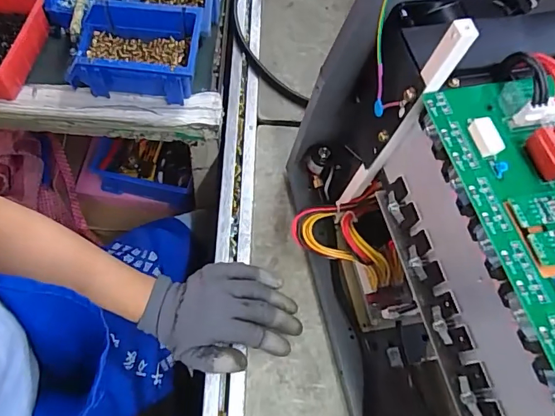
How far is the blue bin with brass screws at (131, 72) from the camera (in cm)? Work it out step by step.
Endpoints: (78, 44), (197, 57)
True size ≈ 15.1 cm
Size in pixels = sqrt((197 - 78)^2 + (57 - 44)^2) = 120 px
Focal length ≈ 440 px
Depth = focal length * true size / size in pixels = 440 * 15.1 / 120 = 55.4 cm
